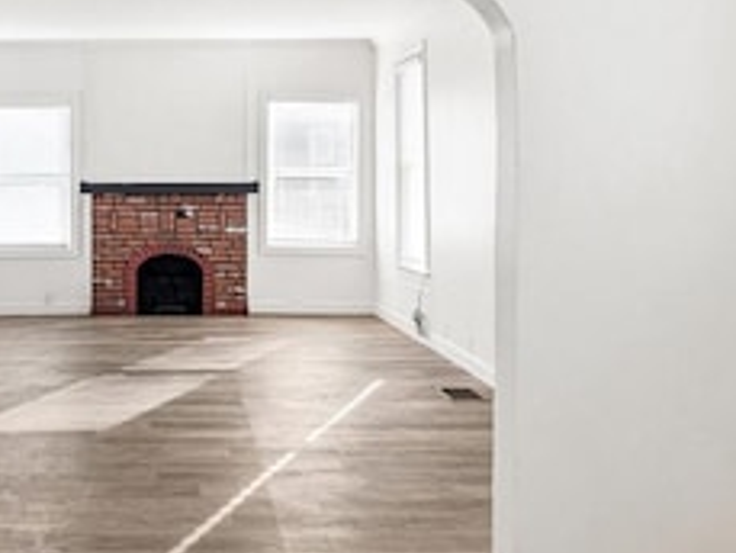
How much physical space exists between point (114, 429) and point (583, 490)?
2.85 metres

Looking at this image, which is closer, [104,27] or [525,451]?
[525,451]

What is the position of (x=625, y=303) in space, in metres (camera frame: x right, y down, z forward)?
(0.74, 0.07, 3.42)

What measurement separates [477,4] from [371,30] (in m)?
5.93

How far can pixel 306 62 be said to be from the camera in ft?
33.2

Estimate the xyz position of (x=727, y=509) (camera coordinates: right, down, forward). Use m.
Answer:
(1.04, 0.68, 3.52)

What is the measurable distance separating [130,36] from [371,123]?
2395 mm

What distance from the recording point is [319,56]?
1014 centimetres

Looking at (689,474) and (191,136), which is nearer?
(689,474)

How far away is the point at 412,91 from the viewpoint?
885cm

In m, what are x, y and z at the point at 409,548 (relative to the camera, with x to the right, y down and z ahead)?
(0.13, 0.95, 3.99)

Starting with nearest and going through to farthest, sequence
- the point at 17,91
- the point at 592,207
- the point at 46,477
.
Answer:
the point at 592,207 → the point at 46,477 → the point at 17,91

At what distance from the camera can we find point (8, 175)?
9.82m

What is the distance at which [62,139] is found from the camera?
991 centimetres

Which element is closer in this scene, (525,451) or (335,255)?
(525,451)

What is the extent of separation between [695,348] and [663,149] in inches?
23.5

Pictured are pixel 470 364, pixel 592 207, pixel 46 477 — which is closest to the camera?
pixel 592 207

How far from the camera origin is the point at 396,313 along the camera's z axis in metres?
9.49

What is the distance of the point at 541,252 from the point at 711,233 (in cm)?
50

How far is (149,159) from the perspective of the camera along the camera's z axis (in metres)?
10.0

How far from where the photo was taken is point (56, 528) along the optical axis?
3976mm

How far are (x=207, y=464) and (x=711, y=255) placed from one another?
8.12 ft

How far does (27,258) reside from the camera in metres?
9.92
